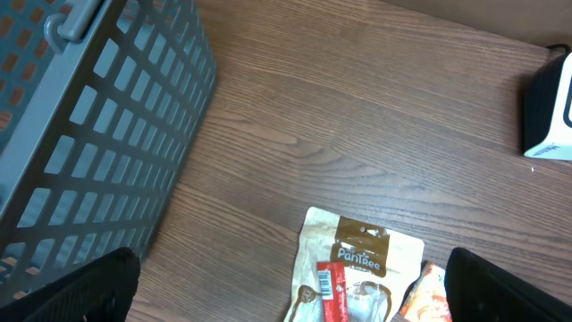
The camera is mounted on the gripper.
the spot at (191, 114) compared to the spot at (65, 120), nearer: the spot at (65, 120)
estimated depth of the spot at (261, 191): 0.41m
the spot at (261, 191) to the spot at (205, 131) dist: 0.13m
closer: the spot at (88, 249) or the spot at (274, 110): the spot at (88, 249)
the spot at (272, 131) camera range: 0.42m
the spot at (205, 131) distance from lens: 0.43m
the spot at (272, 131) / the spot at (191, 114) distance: 0.12m
